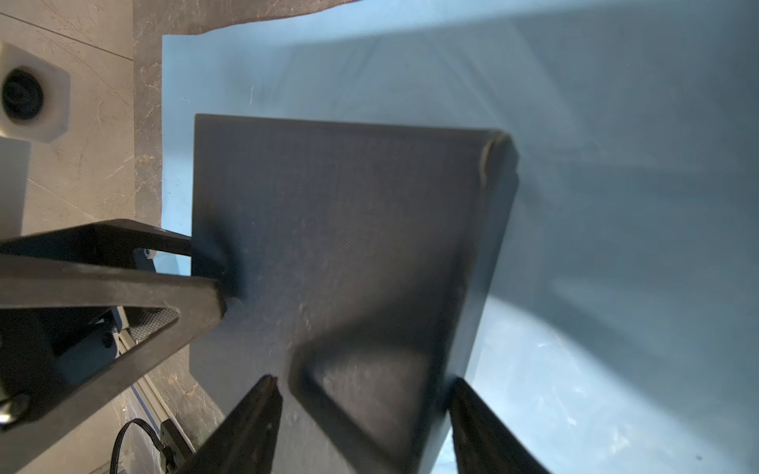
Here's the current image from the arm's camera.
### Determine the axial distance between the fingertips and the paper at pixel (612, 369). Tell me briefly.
0.9cm in the pointing direction.

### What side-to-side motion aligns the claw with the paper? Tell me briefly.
Roughly 9.5cm to the right for the paper.

